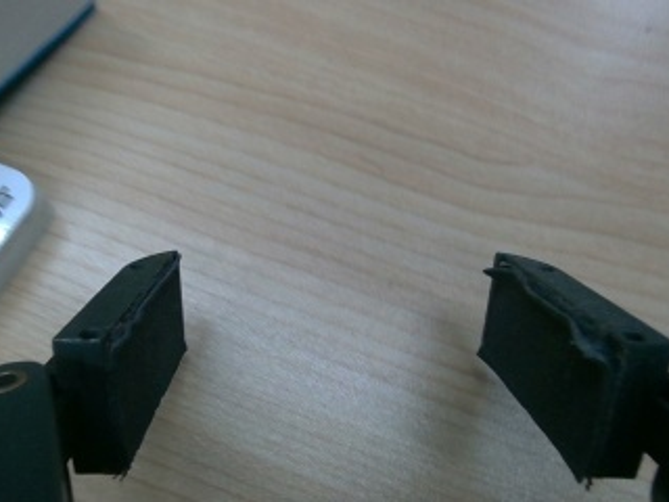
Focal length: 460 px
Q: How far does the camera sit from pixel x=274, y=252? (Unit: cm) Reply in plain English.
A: The camera is separated from pixel x=274, y=252 by 11.8 cm.
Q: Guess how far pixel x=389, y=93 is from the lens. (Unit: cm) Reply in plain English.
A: The camera sees pixel x=389, y=93 at a depth of 14.8 cm.
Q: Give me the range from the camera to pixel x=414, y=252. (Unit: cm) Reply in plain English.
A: Pixel x=414, y=252 is at a depth of 12.3 cm.
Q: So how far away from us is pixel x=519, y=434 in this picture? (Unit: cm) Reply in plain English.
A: Along the camera's viewing axis, pixel x=519, y=434 is 10.6 cm out.
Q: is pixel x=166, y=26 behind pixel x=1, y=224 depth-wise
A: Yes.
